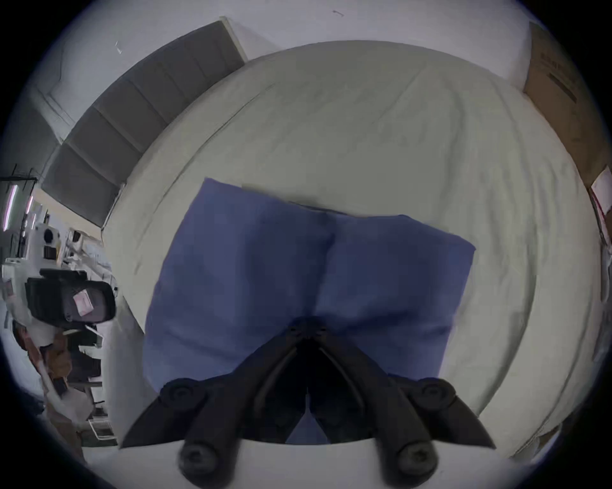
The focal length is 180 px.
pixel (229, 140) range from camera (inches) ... 7.1
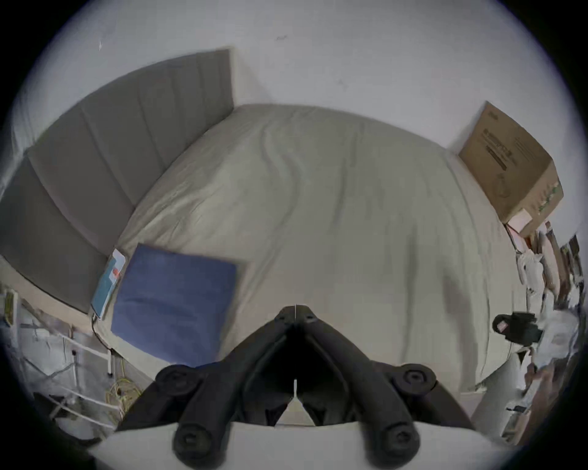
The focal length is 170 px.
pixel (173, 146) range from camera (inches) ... 17.3
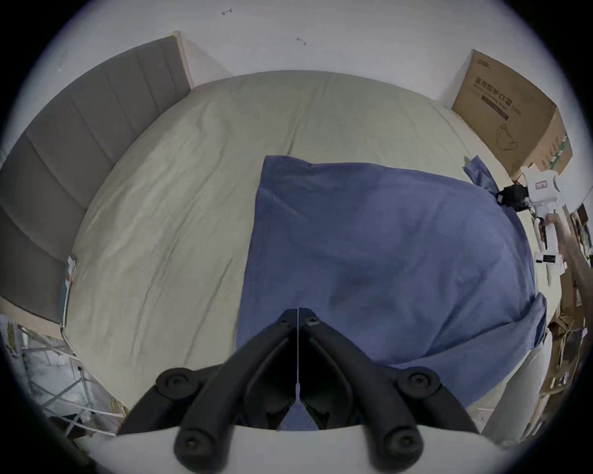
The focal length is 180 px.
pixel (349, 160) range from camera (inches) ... 9.8
